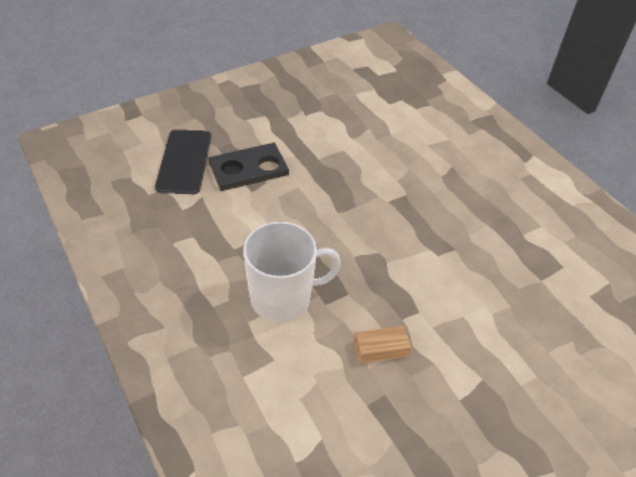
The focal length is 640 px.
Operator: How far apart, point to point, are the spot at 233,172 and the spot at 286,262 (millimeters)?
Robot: 237
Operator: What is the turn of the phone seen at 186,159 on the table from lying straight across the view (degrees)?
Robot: 88
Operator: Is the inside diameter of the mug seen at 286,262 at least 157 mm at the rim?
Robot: nope
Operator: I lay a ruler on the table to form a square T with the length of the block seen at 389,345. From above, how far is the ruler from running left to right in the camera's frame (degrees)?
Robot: 76
